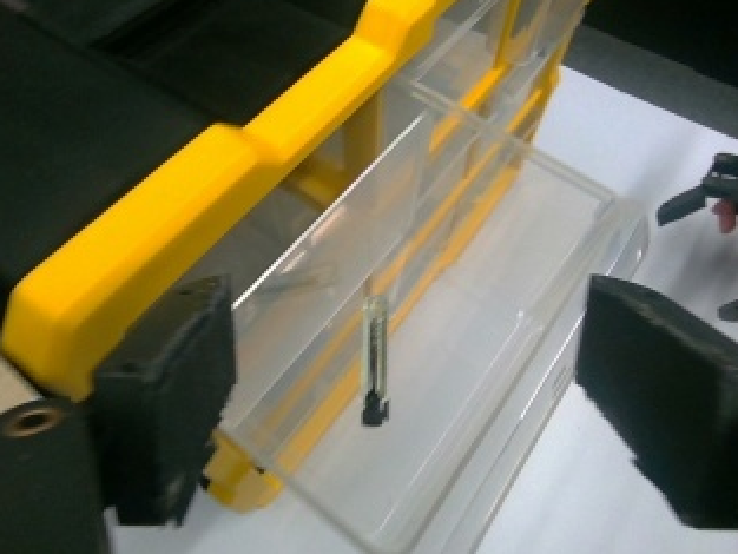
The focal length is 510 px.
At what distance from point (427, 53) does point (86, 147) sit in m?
0.114

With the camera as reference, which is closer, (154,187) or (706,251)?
(154,187)

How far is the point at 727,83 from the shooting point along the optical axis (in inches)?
56.07

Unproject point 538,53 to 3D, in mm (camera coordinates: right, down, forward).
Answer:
(105, -139, 318)

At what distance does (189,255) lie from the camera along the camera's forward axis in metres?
0.122

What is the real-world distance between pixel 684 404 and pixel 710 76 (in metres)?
1.745

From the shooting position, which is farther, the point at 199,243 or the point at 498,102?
the point at 498,102

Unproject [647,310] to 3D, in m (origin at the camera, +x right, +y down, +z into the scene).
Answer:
(0.046, 0.005, 0.084)

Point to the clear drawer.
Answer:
(453, 347)

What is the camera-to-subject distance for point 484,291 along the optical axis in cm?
46.8

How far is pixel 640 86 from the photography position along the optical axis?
1436 millimetres

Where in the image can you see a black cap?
[373, 411]

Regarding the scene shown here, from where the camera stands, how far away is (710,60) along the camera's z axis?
1413 mm

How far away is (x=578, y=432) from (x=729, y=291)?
0.209 metres

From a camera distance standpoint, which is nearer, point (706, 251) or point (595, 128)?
point (706, 251)

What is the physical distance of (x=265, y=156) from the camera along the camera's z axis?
132mm

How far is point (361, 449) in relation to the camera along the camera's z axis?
15.69 inches

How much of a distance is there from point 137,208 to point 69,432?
0.064m

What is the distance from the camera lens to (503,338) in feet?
1.464
